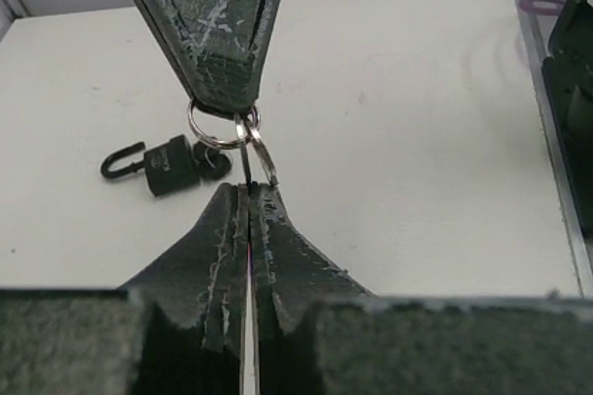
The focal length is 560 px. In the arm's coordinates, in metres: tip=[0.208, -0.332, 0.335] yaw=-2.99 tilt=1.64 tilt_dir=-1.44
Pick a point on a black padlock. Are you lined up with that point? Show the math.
Black padlock: at (170, 166)
Going straight down, the gripper lands at: (249, 197)
Offset right in the image ≈ -0.152 m
Offset up in the image ≈ 0.266 m
Image right, in the arm's axes = (cos(yaw), sin(yaw)) = (cos(-2.99), sin(-2.99)) = (-0.989, -0.151)
Image up, in the arm's axes = (-sin(yaw), cos(yaw)) = (0.151, -0.989)
Move = offset right × image right + offset up × image up = -0.152 × (-0.989, -0.151) + 0.266 × (0.151, -0.989) = (0.190, -0.240) m
New position = tip + move = (0.208, -0.332) + (0.190, -0.240) = (0.398, -0.572) m
Distance to move = √(0.190² + (-0.240)²) = 0.306 m
Lined up (within 0.02 m)? 0.306 ≥ 0.02, so no
